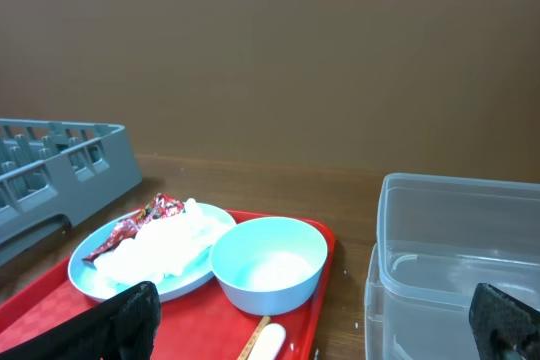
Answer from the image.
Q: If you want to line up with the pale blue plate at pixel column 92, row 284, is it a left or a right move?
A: left
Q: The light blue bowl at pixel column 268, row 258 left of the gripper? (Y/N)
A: Y
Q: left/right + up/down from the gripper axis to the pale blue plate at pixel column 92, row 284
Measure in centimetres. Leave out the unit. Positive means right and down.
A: [-23.9, 17.4]
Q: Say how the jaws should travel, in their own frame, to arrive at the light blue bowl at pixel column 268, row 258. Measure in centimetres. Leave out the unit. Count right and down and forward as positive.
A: [-5.7, 17.4, 23.8]
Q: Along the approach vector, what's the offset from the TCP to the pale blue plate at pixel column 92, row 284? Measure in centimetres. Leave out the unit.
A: 19.2
